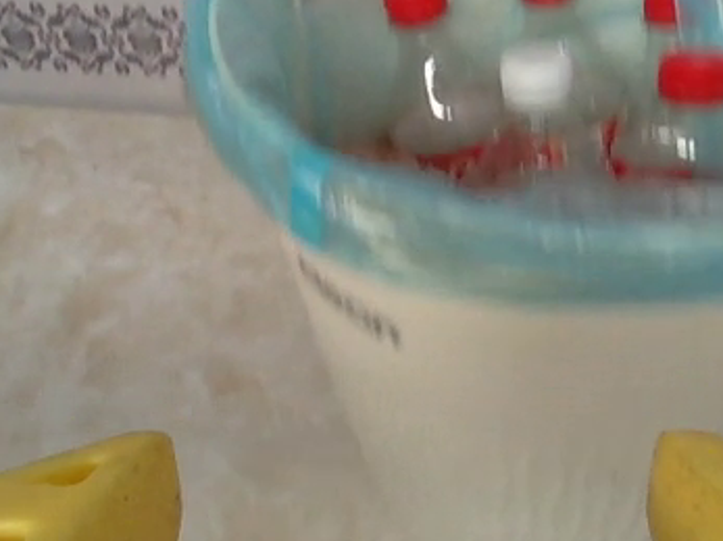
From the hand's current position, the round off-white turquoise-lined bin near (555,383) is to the right.
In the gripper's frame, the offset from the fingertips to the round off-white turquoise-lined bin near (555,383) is 4.5 cm right, 9.8 cm down and 12.8 cm forward.
